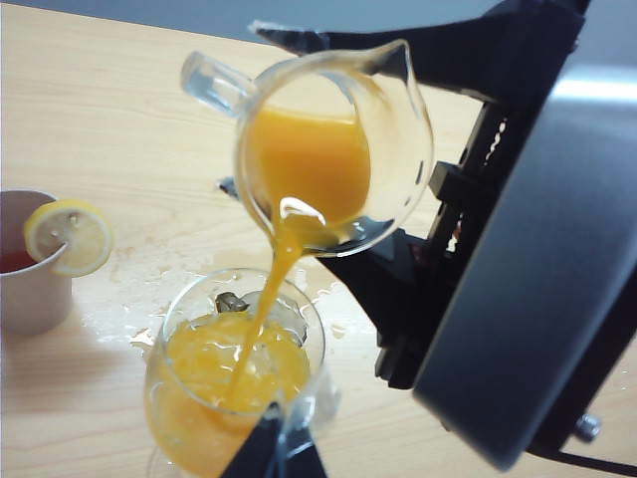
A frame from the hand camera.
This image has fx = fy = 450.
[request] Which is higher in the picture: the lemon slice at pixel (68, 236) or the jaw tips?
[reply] The lemon slice at pixel (68, 236) is higher in the picture.
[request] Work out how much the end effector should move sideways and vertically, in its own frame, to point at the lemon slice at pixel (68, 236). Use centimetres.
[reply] Go 16.4cm to the left and 6.5cm down.
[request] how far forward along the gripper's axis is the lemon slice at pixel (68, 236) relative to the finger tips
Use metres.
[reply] I'd say 0.198m.
